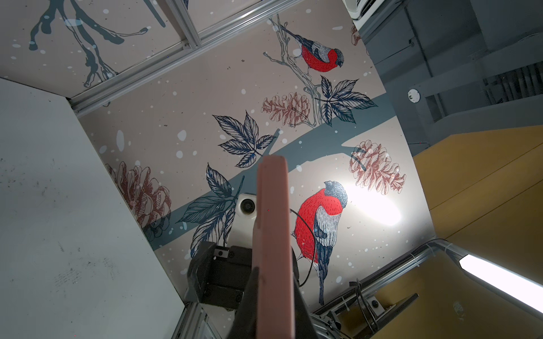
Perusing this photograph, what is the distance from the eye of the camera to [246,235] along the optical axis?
29.0 centimetres

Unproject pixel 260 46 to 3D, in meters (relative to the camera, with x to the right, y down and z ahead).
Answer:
(-0.033, -0.382, 0.658)

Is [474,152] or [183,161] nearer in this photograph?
[183,161]

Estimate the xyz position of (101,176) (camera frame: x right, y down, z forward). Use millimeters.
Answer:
(-485, 30, 548)

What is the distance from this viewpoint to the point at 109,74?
589 mm

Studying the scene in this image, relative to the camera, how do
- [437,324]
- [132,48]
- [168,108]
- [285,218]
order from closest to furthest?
[285,218] → [132,48] → [168,108] → [437,324]

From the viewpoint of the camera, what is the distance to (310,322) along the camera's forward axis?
62mm

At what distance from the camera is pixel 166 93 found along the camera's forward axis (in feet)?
2.110

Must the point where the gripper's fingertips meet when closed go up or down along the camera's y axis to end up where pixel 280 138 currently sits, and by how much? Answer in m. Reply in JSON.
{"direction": "up", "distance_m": 0.139}

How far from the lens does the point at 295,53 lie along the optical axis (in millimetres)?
663

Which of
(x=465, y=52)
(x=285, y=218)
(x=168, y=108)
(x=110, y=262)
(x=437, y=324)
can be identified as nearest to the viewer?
(x=285, y=218)

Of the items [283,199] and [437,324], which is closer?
[283,199]

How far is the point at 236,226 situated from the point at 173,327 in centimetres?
48.2

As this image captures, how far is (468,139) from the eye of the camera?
4.681ft

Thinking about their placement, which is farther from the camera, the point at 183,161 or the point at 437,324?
the point at 437,324

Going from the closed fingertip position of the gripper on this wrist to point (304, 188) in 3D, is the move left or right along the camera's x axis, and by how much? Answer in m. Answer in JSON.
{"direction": "right", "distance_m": 0.124}

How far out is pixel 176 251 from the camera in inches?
26.70

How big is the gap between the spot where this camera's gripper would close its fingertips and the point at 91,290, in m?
0.509

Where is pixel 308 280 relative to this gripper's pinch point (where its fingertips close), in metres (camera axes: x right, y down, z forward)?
(0.145, 0.358, 0.632)

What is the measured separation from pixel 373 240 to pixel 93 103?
1.085 m

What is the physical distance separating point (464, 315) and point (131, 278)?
4.444 feet

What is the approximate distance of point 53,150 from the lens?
45.2cm

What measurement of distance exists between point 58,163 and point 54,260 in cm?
21.5

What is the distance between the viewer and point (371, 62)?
0.668m

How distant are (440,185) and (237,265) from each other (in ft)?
4.337

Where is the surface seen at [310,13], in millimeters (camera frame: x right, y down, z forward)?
(139, -494, 665)

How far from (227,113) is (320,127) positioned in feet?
1.065
